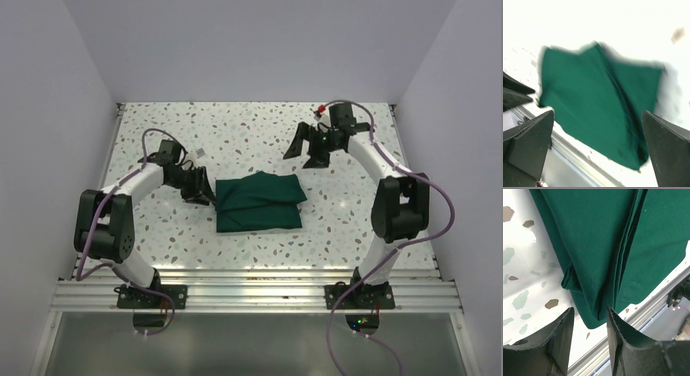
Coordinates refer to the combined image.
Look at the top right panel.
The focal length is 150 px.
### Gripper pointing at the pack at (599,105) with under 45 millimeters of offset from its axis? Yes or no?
no

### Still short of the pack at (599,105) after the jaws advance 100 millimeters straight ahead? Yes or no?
no

